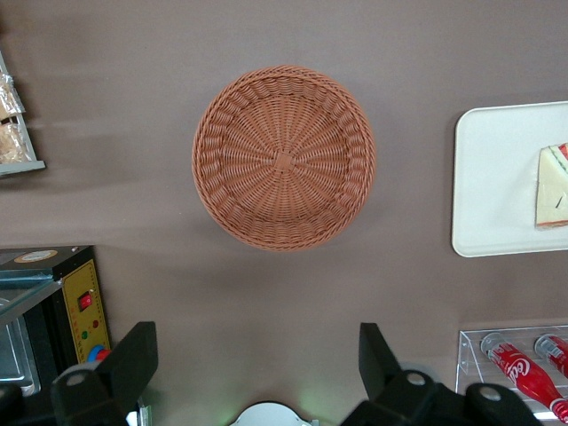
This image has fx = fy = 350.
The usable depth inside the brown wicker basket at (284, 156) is 0.046 m.
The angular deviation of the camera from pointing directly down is 13°.
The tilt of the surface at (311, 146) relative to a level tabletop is 1°.
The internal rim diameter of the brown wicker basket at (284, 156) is 0.274 m.
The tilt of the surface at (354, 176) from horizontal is 55°.
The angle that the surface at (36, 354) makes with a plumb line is 87°.
